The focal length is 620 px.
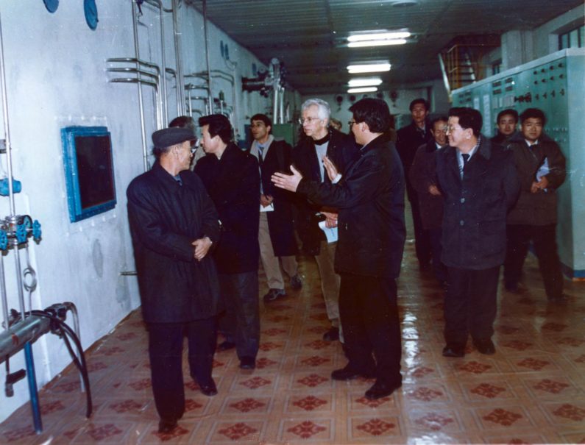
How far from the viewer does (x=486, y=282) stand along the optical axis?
12.6 feet

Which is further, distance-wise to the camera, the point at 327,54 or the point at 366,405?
the point at 327,54

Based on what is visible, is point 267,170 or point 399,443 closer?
point 399,443

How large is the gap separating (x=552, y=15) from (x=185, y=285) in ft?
28.0

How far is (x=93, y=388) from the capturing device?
3.66 meters

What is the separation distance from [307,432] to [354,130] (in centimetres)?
153

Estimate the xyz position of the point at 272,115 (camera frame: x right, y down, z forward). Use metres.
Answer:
(-0.37, -2.02, 11.63)

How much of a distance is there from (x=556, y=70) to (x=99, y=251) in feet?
13.9

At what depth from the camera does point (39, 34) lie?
3.67 m

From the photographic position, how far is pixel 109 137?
4.69m

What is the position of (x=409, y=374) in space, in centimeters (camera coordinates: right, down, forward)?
(69, 90, 364)

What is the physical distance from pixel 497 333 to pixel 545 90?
273 centimetres

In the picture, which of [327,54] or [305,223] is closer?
[305,223]

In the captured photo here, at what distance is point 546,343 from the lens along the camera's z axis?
4078 millimetres

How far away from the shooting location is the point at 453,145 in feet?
12.6

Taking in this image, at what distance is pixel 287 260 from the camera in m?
5.91

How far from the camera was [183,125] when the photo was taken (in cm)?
420

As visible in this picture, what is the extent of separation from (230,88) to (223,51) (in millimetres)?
693

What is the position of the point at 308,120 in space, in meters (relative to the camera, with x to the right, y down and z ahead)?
(0.10, -0.62, 3.76)

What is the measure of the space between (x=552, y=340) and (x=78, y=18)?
3869 millimetres

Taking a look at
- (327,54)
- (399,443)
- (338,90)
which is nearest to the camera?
(399,443)

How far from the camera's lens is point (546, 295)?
16.8ft

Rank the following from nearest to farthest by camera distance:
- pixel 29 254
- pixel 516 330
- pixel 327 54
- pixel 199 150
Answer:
pixel 29 254 < pixel 516 330 < pixel 199 150 < pixel 327 54
